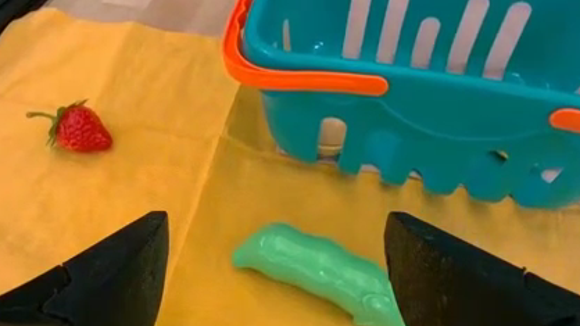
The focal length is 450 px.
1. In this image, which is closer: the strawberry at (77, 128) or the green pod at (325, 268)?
green pod
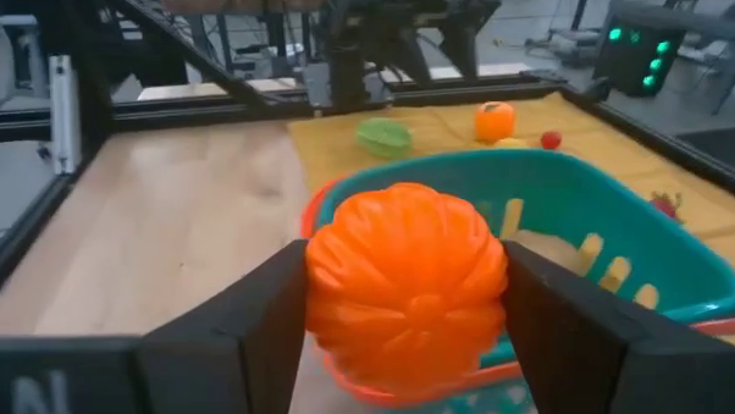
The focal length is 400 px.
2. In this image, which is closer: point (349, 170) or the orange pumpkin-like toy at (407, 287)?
orange pumpkin-like toy at (407, 287)
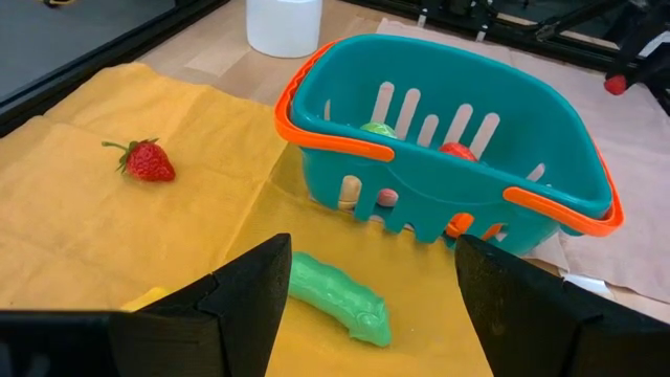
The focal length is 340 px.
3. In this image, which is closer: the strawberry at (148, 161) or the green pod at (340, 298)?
green pod
